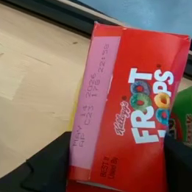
[request] What's the z-distance of the red cereal carton at (131, 118) from the camera?
[reply] Depth: 87 mm.
[request] Need depth of point (71, 52) from the camera.
[reply] Estimated at 273 mm.
[request] closer one? point (76, 160) / point (151, 7)
[reply] Point (76, 160) is closest.
[request] how far the red cereal carton at (131, 118) from point (151, 7)
[reply] I get 1371 mm.
